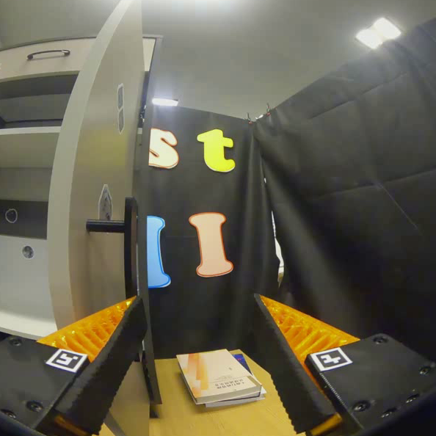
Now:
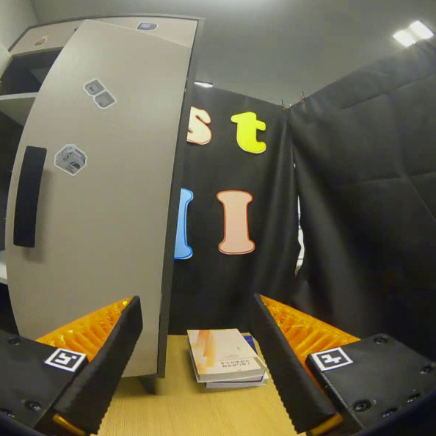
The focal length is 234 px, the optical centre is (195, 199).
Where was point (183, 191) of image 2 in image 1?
[153, 219]
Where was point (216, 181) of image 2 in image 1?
[188, 205]
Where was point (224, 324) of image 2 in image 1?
[210, 347]
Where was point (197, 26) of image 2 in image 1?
[155, 44]
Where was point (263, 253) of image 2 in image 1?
[242, 273]
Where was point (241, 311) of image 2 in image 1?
[226, 334]
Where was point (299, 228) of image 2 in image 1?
[276, 245]
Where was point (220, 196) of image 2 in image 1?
[192, 219]
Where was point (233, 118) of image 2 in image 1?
[200, 137]
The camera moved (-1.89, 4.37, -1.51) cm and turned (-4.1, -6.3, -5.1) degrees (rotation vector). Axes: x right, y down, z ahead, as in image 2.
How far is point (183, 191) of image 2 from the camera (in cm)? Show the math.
Same point in image 1: (153, 219)
Lens distortion: small
With the camera's turn undone = (153, 219) rotated by (4.1, 6.3, 5.1) degrees = (178, 199)
Parallax in y = 199 - 191 = 8 px, too small to triangulate
Depth by eye ~ 86.8 cm
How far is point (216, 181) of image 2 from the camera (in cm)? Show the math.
Same point in image 1: (188, 205)
Lens distortion: small
With the camera's turn undone = (188, 205) rotated by (4.1, 6.3, 5.1) degrees = (214, 189)
Parallax in y = 189 - 181 = 8 px, too small to triangulate
Depth by eye ~ 97.0 cm
